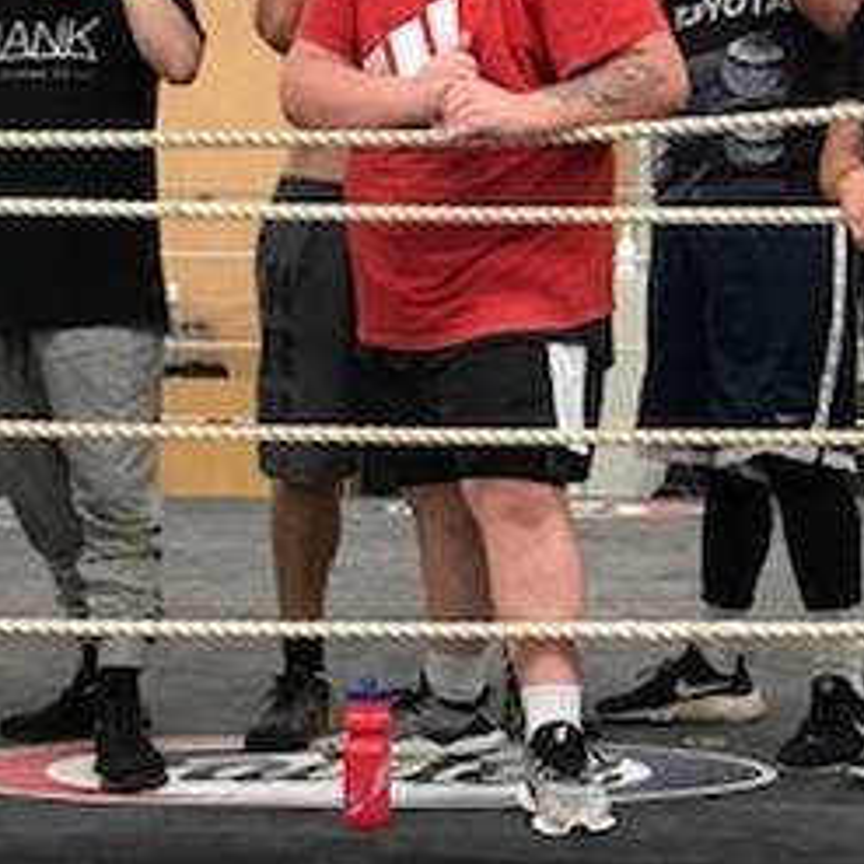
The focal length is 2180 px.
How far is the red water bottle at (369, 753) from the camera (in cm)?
241.4
